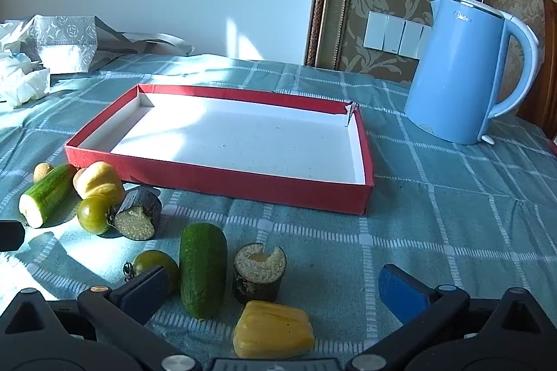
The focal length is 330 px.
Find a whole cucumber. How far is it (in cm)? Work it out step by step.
Position in the image: (203, 243)
Endpoints: (180, 271), (226, 271)
Apparent size = 226 − 180 = 46 px
Real size ≈ 3.1 cm
Distance = focal length × real size ÷ apparent size = 330 × 3.1 ÷ 46 = 22.2 cm
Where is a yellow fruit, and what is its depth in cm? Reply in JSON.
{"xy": [99, 178], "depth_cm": 25.4}
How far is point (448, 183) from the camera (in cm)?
36.8
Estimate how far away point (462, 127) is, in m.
0.451
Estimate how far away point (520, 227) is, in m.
0.309
